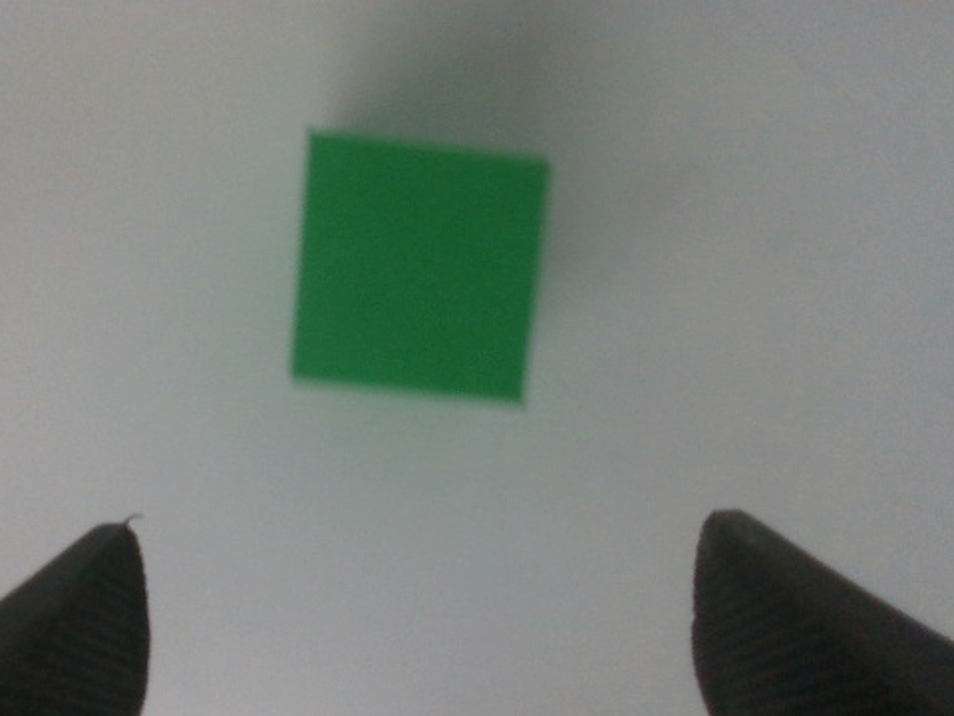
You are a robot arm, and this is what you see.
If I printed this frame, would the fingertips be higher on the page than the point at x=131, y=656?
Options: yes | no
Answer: yes
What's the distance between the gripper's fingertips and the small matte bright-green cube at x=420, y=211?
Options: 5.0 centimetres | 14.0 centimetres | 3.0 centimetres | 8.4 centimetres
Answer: 8.4 centimetres
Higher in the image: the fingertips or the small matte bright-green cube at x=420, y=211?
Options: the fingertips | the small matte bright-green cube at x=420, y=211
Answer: the small matte bright-green cube at x=420, y=211
